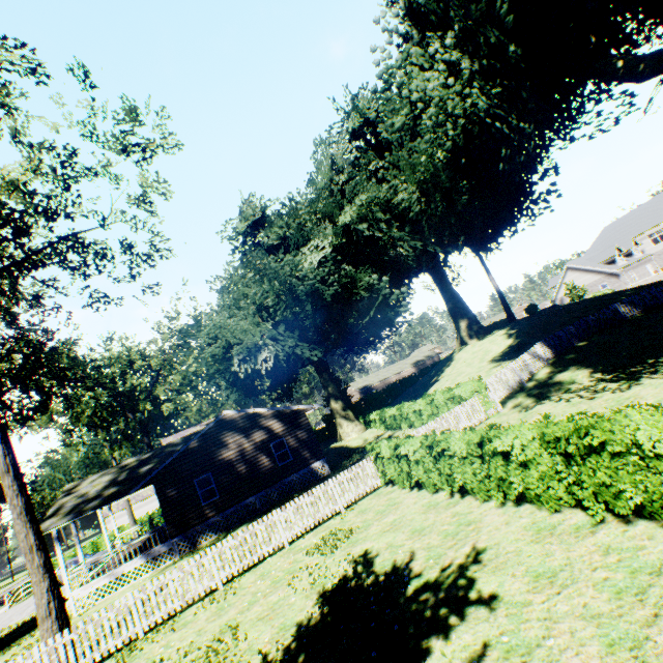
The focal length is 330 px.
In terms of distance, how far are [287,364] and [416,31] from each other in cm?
2800

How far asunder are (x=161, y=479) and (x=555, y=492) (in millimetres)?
20555

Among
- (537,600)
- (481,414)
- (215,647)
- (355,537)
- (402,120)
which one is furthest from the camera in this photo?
(481,414)

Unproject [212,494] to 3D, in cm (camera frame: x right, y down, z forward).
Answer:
(-1038, 1427, 2900)

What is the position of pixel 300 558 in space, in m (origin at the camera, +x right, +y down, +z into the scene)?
(-1.01, 7.50, 10.93)

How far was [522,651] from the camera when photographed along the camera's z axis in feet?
14.8

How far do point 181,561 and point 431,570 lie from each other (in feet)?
53.5

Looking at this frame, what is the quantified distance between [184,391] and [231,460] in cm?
2127

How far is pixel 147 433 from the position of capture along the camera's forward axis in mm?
37844

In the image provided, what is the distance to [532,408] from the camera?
1566 cm

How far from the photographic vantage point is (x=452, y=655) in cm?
493

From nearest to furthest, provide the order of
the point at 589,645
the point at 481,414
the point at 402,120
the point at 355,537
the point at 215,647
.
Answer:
the point at 589,645 < the point at 215,647 < the point at 355,537 < the point at 402,120 < the point at 481,414

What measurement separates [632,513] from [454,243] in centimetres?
3288

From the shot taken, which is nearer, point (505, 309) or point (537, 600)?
point (537, 600)

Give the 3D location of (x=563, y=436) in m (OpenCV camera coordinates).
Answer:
(4.40, 2.00, 6.30)

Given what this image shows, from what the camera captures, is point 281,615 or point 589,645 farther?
point 281,615

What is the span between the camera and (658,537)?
530 cm

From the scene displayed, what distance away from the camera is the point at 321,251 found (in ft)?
89.0

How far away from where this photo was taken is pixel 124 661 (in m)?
9.45

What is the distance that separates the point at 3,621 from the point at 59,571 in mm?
3923

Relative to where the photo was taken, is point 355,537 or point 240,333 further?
point 240,333

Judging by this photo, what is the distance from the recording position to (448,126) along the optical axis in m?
13.5

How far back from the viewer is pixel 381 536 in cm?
985
